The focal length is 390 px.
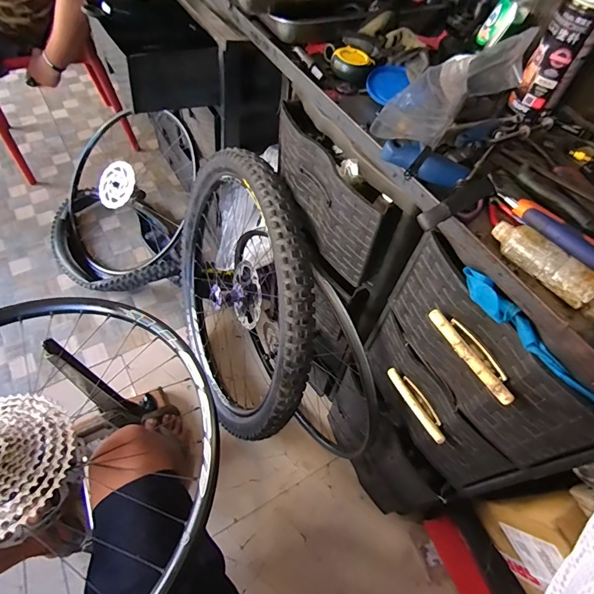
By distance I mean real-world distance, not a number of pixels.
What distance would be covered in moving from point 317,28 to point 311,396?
2.699ft

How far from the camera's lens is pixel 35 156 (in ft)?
5.528

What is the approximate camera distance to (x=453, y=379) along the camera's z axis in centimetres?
58.3

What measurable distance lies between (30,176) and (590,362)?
1.939m

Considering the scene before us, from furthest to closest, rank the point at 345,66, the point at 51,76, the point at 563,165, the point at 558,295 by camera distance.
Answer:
the point at 51,76
the point at 345,66
the point at 563,165
the point at 558,295

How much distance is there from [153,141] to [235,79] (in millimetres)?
1036

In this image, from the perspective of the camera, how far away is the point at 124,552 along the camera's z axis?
0.511 meters

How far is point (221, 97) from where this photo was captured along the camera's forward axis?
97.6cm

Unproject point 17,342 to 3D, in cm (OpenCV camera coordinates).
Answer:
(-88.3, 14.4, 124.5)

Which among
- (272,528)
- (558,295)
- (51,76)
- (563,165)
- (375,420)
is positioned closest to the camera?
(558,295)

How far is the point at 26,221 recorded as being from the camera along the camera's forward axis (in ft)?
4.990

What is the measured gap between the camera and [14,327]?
1226mm

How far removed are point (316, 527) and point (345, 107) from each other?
3.235 ft

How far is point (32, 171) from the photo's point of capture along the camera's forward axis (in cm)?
161.5

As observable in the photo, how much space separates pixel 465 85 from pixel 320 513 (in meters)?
1.014

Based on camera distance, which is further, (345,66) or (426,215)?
(345,66)

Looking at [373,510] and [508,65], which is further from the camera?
[373,510]

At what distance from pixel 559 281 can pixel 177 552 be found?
533mm

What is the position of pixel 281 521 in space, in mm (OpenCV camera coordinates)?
(-39, 585, 1027)

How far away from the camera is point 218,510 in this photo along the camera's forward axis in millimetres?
1040

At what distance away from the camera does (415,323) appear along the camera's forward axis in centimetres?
61.1

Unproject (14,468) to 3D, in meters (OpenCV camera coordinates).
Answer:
(-0.369, 0.224, 0.514)

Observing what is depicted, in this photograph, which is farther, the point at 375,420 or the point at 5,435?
the point at 375,420
